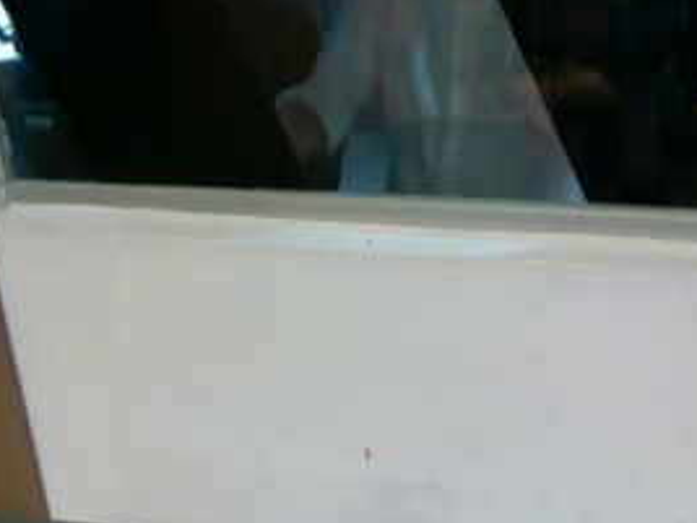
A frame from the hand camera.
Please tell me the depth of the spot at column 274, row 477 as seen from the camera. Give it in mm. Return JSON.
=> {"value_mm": 745}
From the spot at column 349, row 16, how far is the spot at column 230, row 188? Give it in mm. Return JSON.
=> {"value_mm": 178}
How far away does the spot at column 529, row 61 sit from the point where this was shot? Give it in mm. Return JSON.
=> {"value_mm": 597}
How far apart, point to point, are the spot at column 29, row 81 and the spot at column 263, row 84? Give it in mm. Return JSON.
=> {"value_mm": 229}
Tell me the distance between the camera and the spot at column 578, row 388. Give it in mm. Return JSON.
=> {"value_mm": 624}
